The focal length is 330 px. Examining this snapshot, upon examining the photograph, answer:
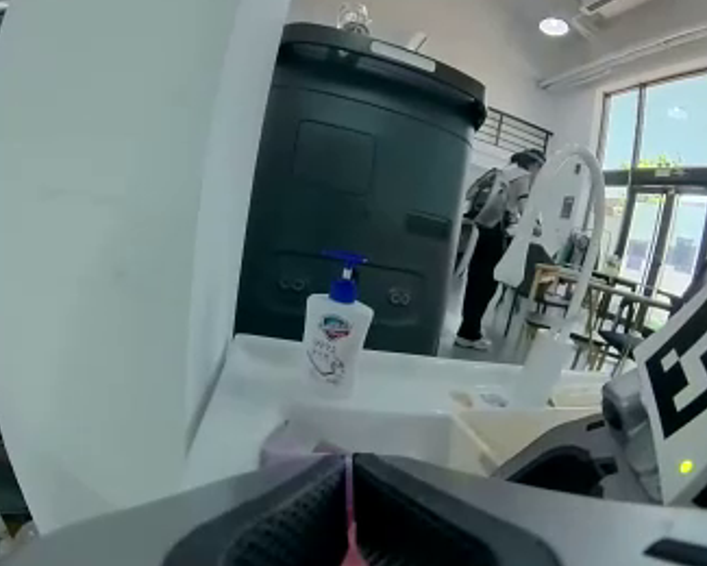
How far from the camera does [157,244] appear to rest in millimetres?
206

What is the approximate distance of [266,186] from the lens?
0.589 meters

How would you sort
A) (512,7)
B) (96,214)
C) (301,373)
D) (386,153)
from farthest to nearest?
(512,7), (386,153), (301,373), (96,214)

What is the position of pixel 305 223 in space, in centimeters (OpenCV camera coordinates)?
(-9.1, -11.4, 61.4)

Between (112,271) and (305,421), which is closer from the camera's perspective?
(112,271)

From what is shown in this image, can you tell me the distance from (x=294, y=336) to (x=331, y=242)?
0.663ft

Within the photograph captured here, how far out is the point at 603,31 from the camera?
398.9 centimetres

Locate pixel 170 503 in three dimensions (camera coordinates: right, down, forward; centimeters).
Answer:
(-4.4, 5.4, 6.4)

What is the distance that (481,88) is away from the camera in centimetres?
60.2

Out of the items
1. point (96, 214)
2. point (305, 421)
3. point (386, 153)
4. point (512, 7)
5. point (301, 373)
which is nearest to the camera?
point (96, 214)

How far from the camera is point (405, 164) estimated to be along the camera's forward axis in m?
0.635

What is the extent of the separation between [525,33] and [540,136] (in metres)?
1.942

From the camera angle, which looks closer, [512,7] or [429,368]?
[429,368]

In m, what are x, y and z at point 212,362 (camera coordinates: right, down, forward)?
(-0.150, 0.085, 0.326)

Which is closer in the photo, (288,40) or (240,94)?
(240,94)

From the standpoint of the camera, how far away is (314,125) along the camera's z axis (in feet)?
1.896

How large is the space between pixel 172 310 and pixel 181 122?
5.17 inches

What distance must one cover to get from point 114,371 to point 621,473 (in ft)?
1.098

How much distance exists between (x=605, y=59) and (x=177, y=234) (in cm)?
672.9

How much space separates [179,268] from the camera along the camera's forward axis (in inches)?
8.39

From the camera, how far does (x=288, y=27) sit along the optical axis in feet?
1.596

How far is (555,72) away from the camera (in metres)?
5.116

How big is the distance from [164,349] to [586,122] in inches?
277.87
